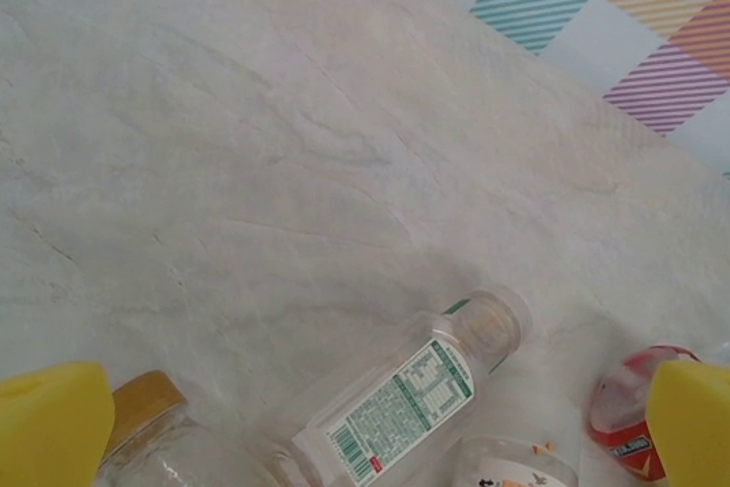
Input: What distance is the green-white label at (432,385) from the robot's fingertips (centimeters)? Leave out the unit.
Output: 15.4
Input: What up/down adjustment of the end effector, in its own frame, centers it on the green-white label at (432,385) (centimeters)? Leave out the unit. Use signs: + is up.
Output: -10.9
